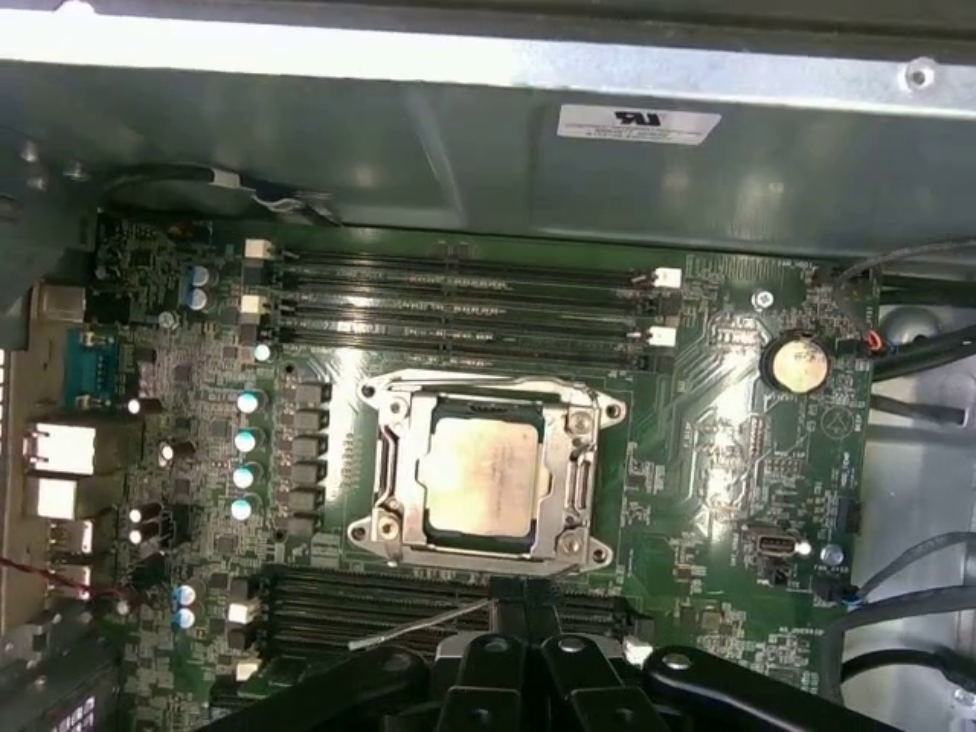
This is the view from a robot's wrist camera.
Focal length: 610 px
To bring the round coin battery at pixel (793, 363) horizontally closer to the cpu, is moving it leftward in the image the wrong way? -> No
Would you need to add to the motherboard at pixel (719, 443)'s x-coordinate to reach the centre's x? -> No
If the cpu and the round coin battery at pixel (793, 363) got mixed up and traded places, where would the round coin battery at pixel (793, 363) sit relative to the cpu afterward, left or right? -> Left
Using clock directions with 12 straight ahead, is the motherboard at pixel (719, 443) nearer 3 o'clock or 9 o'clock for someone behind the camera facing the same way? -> 3 o'clock
